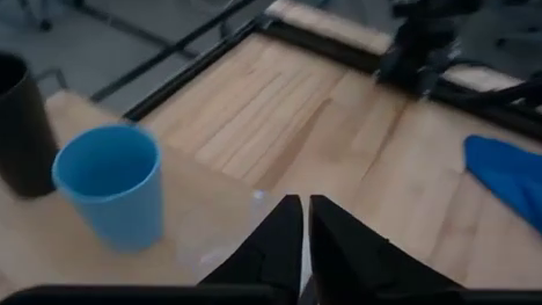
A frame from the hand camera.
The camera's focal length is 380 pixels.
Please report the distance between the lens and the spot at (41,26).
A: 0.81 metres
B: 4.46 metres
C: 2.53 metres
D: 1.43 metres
C
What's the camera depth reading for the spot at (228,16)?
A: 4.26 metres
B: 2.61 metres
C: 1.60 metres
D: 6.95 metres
B
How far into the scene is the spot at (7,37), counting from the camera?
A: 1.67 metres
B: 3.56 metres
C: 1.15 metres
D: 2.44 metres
D
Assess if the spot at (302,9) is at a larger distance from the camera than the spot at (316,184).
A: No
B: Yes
B
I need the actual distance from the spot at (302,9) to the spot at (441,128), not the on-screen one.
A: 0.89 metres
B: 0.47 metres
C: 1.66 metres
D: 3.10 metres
B
